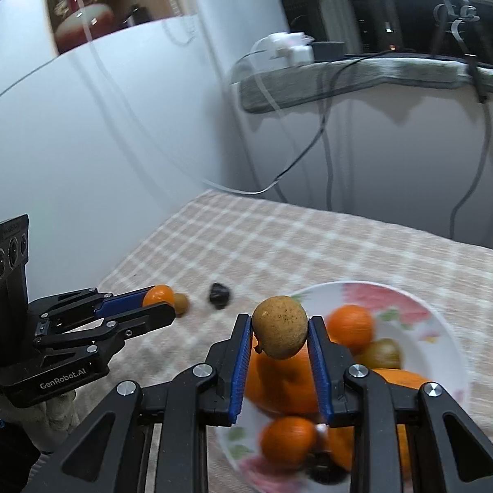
Where should a robot be, left or right of the plate at [434, 328], to push it away from the side edge of the picture it's nearest? Answer: right
Hit the plate at [434, 328] sideways toward the farthest side edge of the frame. Which way is that, right or left? Answer: left
